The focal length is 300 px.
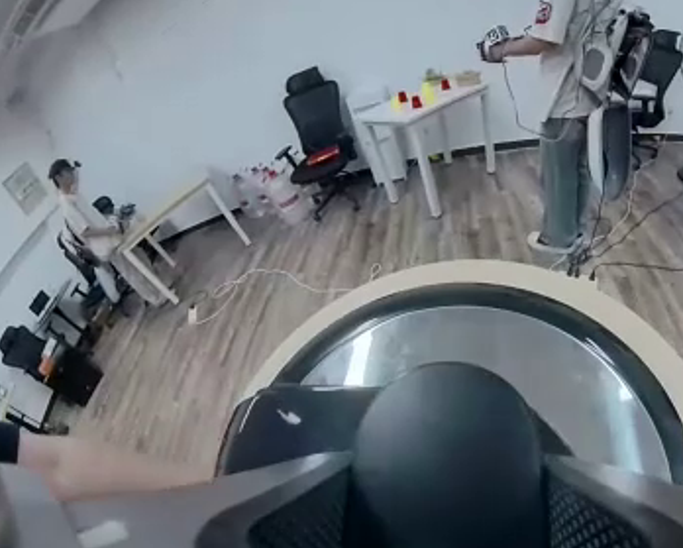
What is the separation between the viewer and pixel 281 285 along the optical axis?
246.1 centimetres

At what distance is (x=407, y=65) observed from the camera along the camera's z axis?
2376 mm

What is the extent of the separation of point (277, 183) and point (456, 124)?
1757mm

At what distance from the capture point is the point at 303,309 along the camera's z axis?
212.8 centimetres

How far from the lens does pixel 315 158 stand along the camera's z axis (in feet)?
8.966

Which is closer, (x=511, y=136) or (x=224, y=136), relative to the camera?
(x=511, y=136)

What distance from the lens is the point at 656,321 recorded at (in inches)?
34.26

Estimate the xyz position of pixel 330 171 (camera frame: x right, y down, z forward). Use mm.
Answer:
(-113, -850, 2546)

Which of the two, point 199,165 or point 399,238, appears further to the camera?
point 199,165

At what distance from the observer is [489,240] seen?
5.832ft

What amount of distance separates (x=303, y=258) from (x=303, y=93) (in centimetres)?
149.1

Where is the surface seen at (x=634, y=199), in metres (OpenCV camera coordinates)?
(2.049, -0.658, 1.450)

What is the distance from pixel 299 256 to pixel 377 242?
731mm

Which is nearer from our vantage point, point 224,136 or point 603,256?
point 603,256

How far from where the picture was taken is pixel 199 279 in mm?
3298

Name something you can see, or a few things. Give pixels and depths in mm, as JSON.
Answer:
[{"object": "small white table", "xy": [430, 105], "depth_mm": 1783}]

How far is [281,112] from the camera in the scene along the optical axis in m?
2.969

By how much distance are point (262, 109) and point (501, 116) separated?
7.626 feet
